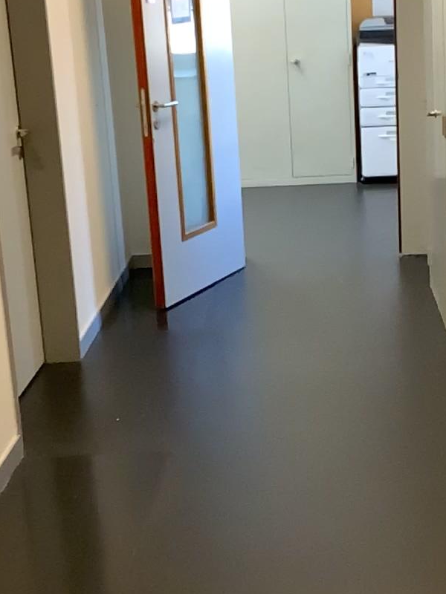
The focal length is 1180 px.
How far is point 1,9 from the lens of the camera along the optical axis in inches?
182

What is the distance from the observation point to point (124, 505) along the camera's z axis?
3.77 m

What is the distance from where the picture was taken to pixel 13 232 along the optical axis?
177 inches

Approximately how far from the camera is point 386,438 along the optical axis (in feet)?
13.6

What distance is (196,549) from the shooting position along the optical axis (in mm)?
3445

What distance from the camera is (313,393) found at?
4641 mm

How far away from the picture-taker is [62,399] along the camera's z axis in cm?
470
